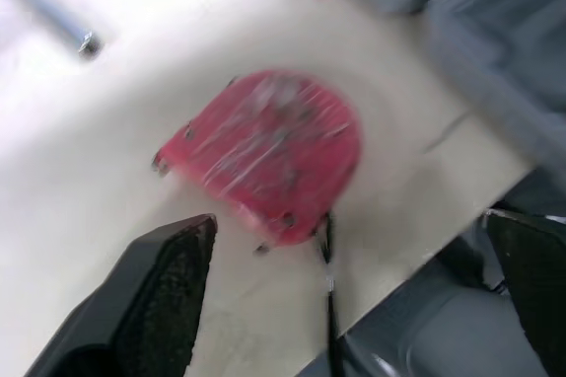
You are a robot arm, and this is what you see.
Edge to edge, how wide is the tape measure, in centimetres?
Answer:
6 centimetres.
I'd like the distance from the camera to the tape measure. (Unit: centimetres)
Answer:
13 centimetres.
